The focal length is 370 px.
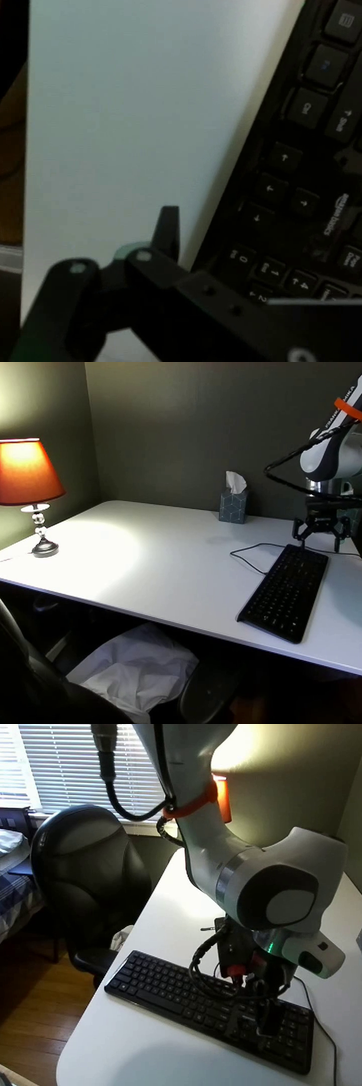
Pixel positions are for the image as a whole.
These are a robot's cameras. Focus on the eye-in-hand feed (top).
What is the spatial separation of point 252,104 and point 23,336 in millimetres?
172

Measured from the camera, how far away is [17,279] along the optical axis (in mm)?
1029

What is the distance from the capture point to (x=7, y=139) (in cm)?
108.7

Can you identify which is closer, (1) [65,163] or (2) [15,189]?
(1) [65,163]

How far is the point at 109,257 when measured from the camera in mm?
253

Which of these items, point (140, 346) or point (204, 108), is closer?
point (204, 108)

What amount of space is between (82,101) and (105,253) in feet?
0.330

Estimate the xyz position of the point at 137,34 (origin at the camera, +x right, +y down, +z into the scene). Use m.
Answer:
(-0.026, -0.086, 0.221)

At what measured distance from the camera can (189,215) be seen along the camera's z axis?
9.32 inches

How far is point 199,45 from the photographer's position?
0.706 ft

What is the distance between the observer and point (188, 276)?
9.8 cm

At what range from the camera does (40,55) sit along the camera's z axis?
0.235 meters

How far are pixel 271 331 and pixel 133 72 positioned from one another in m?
0.186

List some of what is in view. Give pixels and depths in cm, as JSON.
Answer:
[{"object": "arrow keys", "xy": [271, 187], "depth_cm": 20.7}]

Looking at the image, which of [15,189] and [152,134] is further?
[15,189]

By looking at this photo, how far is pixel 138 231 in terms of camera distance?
0.806ft

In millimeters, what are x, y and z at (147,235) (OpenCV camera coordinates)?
(-22, 36, 245)

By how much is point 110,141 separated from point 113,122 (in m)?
0.012
